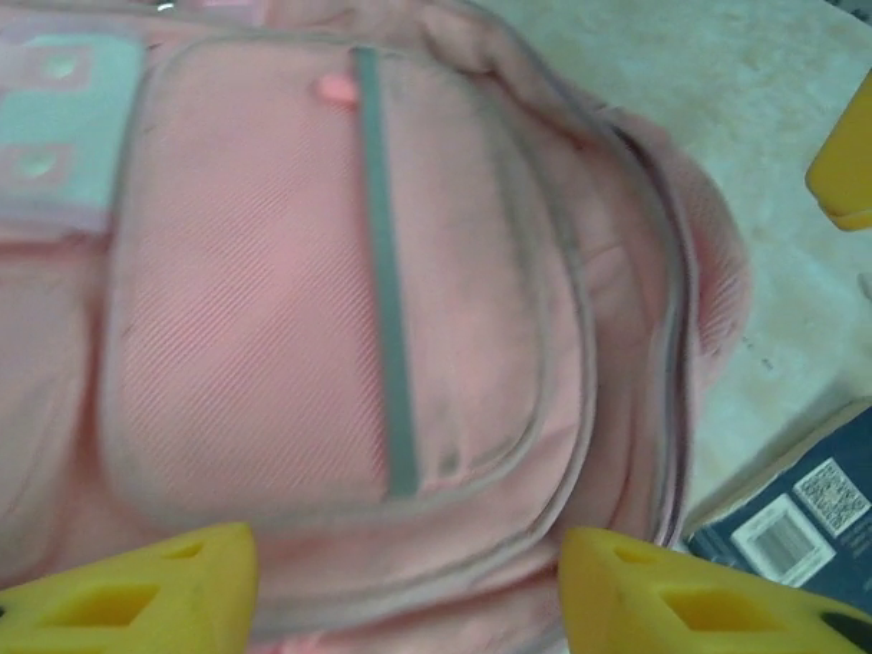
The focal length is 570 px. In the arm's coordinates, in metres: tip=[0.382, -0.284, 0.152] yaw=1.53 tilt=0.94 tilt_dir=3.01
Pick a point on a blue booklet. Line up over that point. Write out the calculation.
Blue booklet: pixel (793, 527)
Going straight down, the gripper lands at: (372, 590)
Error right in the image ~ 0.180 m
Error up in the image ~ 0.030 m
Image right, in the arm's axes = (cos(yaw), sin(yaw)) = (cos(1.53), sin(1.53)) = (0.041, 0.999)
Image up, in the arm's axes = (-sin(yaw), cos(yaw)) = (-0.999, 0.041)
Move = error right * image right + error up * image up = 0.180 * (0.041, 0.999) + 0.030 * (-0.999, 0.041) = (-0.023, 0.181) m
New position = tip + move = (0.382, -0.284) + (-0.023, 0.181) = (0.359, -0.103) m
Distance to move = sqrt((-0.023)**2 + 0.181**2) = 0.182 m
Lined up before moving (within 0.02 m)? 0.182 >= 0.02, so no
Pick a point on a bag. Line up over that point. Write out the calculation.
Bag: pixel (324, 276)
Going straight down, the gripper lands at: (372, 590)
Error right in the image ~ -0.021 m
Error up in the image ~ 0.101 m
Image right, in the arm's axes = (cos(yaw), sin(yaw)) = (cos(1.53), sin(1.53)) = (0.041, 0.999)
Image up, in the arm's axes = (-sin(yaw), cos(yaw)) = (-0.999, 0.041)
Move = error right * image right + error up * image up = -0.021 * (0.041, 0.999) + 0.101 * (-0.999, 0.041) = (-0.102, -0.017) m
New position = tip + move = (0.382, -0.284) + (-0.102, -0.017) = (0.280, -0.301) m
Distance to move = sqrt((-0.102)**2 + (-0.017)**2) = 0.103 m
Lined up before moving (within 0.02 m)? 0.103 >= 0.02, so no
